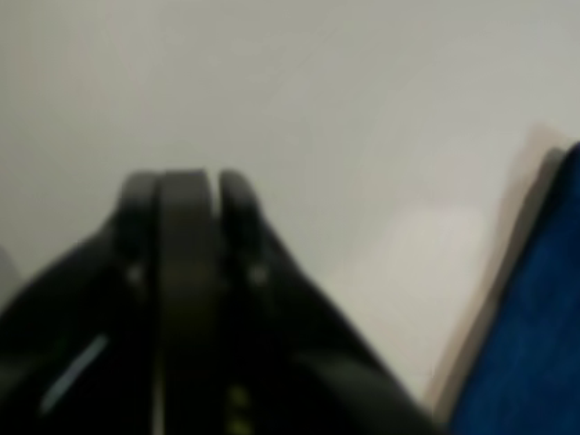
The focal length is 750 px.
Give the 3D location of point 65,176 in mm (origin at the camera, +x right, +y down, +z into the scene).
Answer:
(-55, -10, 178)

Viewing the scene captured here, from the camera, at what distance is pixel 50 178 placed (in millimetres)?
177

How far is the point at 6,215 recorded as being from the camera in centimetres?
17.4

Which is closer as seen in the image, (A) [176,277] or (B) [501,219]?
(A) [176,277]

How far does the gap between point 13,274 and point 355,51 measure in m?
0.100

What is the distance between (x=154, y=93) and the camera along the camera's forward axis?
0.184 metres

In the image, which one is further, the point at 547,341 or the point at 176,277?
the point at 547,341

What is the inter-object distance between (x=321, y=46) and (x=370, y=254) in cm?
5.3

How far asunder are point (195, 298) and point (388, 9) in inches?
4.89

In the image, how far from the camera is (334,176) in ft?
0.623

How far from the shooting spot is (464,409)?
0.188m

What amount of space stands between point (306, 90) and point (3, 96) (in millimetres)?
74

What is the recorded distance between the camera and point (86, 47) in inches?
7.17

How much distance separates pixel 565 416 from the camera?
7.54 inches

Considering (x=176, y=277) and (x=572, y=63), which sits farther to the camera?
(x=572, y=63)

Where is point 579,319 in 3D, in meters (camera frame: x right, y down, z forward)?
(0.069, 0.025, 0.195)

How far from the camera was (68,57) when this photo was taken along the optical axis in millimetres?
181

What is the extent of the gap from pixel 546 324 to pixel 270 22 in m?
0.100

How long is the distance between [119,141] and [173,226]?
0.083m

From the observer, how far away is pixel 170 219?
106 mm

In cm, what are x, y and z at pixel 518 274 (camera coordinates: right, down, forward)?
(5.5, 1.5, 19.4)
